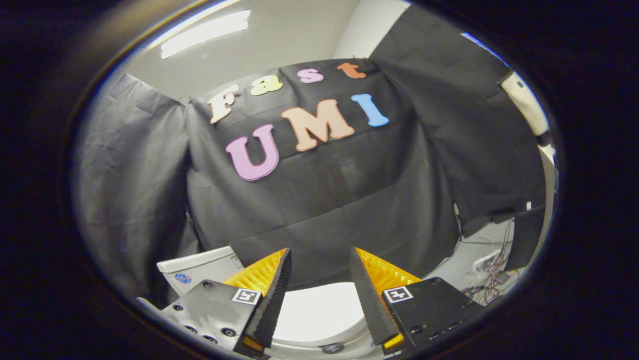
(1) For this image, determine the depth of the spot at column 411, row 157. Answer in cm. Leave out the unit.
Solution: 87.9
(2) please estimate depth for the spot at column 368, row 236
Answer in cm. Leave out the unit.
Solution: 77.3
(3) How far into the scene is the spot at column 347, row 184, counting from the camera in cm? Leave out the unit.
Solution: 81.4
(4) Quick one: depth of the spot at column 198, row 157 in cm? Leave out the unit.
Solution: 77.6
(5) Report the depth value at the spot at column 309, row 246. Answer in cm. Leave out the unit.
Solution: 74.6
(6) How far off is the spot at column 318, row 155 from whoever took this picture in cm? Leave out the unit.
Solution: 81.8
